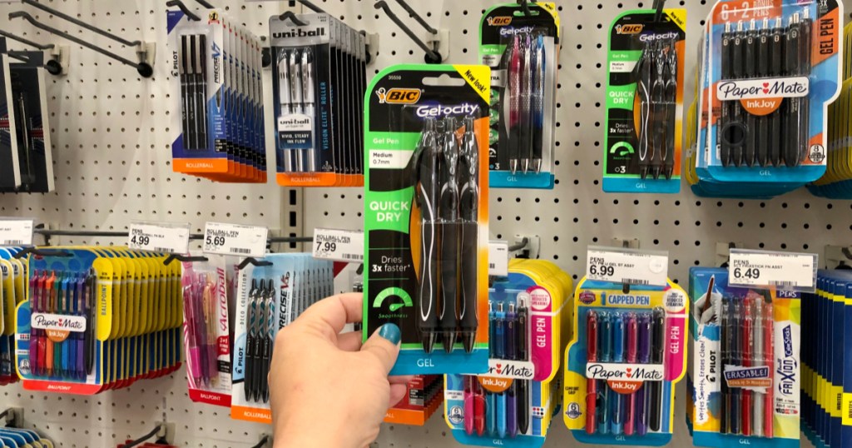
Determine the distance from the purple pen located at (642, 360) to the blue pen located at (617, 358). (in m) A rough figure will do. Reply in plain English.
It comes to 0.03 meters.

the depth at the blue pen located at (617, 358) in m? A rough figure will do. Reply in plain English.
It's roughly 0.84 meters from the lens.

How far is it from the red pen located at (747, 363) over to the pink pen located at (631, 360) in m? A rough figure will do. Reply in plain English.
0.13 meters

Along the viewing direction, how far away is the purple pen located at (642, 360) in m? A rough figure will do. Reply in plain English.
It's 0.83 meters away.

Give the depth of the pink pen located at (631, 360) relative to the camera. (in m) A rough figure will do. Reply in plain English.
The pink pen located at (631, 360) sits about 0.84 meters away.

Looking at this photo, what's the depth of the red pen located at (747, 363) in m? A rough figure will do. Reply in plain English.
Close to 0.83 meters.

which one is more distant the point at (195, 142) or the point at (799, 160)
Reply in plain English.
The point at (195, 142) is further.

